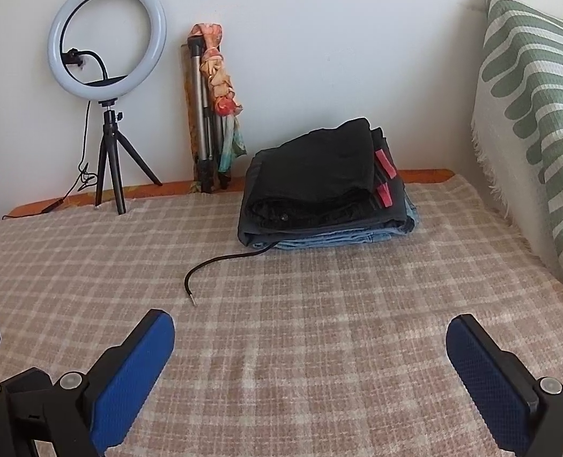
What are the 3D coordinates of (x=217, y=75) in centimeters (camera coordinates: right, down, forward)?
(-11.4, -26.1, 51.9)

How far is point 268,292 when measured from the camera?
1.287 feet

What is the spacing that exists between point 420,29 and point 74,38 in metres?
0.70

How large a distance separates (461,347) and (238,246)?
0.41 meters

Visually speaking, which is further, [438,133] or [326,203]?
[438,133]

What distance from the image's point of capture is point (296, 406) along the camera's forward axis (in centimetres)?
26.2

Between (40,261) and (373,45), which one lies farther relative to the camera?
(373,45)

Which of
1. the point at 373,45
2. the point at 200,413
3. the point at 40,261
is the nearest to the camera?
the point at 200,413

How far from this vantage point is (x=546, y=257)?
0.38 m

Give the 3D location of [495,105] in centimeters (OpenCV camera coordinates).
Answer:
(38.1, -22.0, 47.2)

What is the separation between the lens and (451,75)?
561mm

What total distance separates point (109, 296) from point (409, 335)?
374 millimetres

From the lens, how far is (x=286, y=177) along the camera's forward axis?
0.44 meters

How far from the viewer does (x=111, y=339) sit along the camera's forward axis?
335mm

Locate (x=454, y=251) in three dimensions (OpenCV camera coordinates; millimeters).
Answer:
(244, 35, 421)

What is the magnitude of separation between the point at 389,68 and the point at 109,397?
0.66m

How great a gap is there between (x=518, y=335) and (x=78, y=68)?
88.4cm

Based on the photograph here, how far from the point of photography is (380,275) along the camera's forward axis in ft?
1.30

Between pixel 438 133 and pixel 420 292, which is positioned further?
pixel 438 133

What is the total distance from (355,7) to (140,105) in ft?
1.54

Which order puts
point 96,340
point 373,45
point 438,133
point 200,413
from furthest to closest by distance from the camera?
point 438,133 → point 373,45 → point 96,340 → point 200,413

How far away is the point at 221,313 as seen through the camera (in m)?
0.37

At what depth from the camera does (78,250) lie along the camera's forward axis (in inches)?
19.35
